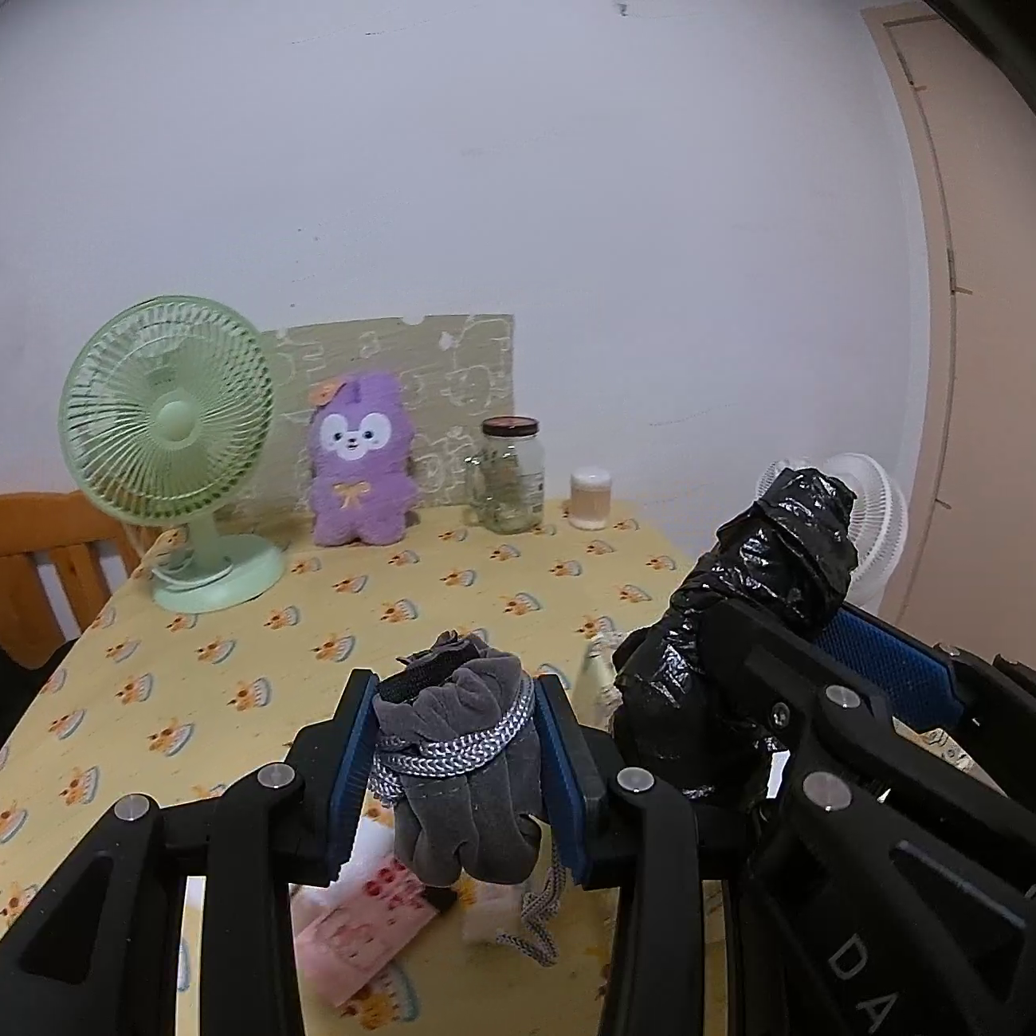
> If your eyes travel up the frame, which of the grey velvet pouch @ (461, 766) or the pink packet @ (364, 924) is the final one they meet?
The grey velvet pouch
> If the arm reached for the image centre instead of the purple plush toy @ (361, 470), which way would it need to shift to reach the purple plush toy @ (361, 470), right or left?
Left
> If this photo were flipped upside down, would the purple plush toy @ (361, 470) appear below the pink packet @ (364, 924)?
Yes
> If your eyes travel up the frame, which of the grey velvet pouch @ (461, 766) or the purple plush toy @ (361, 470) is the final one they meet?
The purple plush toy
